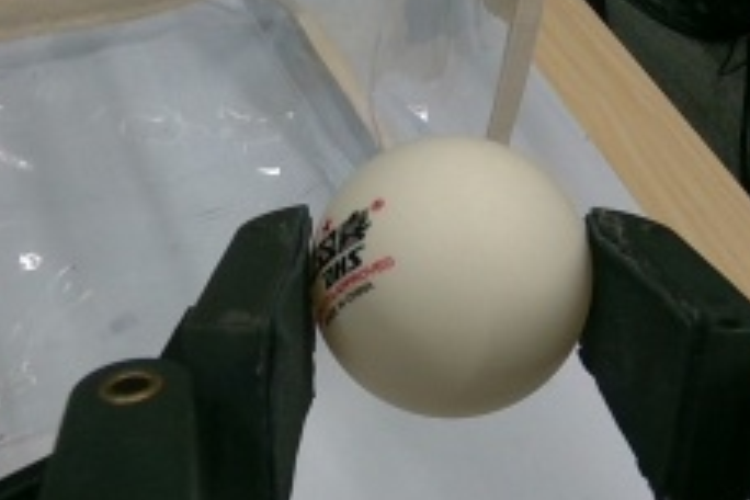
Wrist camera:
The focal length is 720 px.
Would moving the bag at column 54, row 57 left or right bring it to the horizontal centre of the image?
Right
Which way, left or right, should the bag at column 54, row 57 be dragged across the image to reach the ping-pong ball?
Right
To head to the ping-pong ball, should the bag at column 54, row 57 move down or up in the image?
Down
The ping-pong ball wider than 50 millimetres?
No
